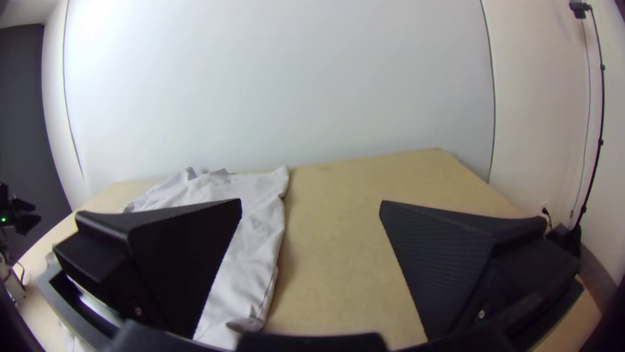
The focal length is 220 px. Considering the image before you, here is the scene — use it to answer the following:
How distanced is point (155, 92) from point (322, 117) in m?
0.531

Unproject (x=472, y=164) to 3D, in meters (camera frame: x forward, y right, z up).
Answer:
(0.582, 0.519, -0.051)

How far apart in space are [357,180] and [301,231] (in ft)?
0.624

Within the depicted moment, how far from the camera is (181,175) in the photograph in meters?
0.600

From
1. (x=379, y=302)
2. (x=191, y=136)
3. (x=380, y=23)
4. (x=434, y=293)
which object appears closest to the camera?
(x=434, y=293)

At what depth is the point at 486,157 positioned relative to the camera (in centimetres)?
57.3

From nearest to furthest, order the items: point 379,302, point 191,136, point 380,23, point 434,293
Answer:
point 434,293 → point 379,302 → point 380,23 → point 191,136

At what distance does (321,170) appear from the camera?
1.806 feet

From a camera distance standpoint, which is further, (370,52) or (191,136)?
(191,136)

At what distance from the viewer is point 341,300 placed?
0.192m

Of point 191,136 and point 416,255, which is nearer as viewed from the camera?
point 416,255

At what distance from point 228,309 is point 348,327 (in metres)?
0.131

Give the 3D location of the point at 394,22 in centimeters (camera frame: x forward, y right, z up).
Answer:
(48.1, 21.5, 32.5)

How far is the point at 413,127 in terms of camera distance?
0.559m

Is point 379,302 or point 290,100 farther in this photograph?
point 290,100

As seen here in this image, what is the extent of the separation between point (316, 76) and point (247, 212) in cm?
35.5

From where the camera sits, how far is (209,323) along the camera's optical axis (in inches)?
6.54

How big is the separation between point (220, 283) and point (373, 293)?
0.608 feet

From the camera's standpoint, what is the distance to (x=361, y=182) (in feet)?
1.497

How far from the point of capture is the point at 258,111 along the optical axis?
570 mm

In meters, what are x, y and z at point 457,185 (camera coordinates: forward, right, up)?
(0.354, 0.276, -0.069)

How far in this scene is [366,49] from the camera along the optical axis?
1.669ft

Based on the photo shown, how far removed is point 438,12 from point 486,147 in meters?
0.445
